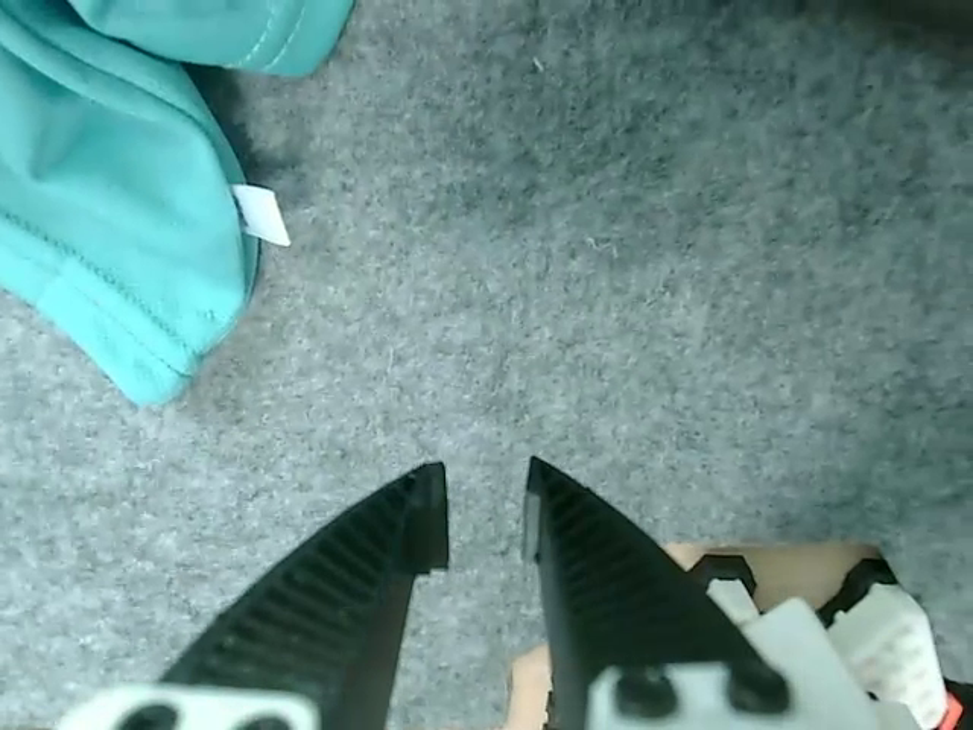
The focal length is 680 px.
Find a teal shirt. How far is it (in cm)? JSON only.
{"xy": [123, 244], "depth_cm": 16.7}
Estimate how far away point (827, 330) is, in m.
0.191
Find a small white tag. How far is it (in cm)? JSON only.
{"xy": [259, 206], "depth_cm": 15.7}
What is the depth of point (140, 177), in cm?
15.4
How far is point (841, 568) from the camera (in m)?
0.230
